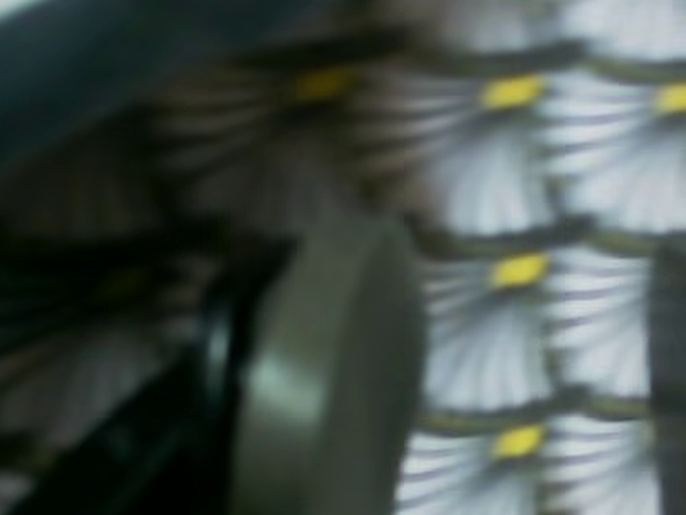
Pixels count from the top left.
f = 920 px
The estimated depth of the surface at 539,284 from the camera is 14.2 cm.
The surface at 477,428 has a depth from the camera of 14.1 cm.
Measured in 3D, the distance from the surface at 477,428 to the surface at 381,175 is 4.1 cm.
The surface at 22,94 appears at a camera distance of 13.1 cm.
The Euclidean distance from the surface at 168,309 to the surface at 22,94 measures 3.2 cm.
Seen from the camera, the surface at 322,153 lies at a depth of 13.7 cm.
